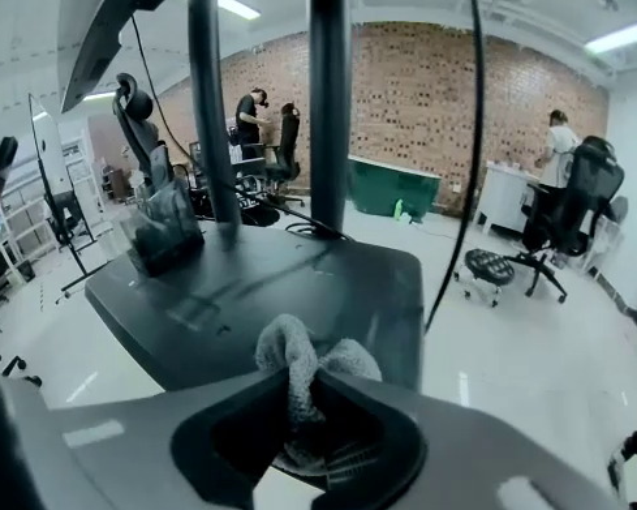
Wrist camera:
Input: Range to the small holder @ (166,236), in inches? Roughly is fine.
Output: 9 in.
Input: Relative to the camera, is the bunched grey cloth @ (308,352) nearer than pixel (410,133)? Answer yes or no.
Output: Yes.
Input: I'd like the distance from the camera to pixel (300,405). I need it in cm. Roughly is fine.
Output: 8 cm.
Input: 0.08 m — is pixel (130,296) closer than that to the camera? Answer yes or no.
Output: No.
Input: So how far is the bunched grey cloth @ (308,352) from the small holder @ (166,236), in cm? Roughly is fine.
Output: 24 cm.
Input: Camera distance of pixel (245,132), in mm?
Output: 2299 mm.
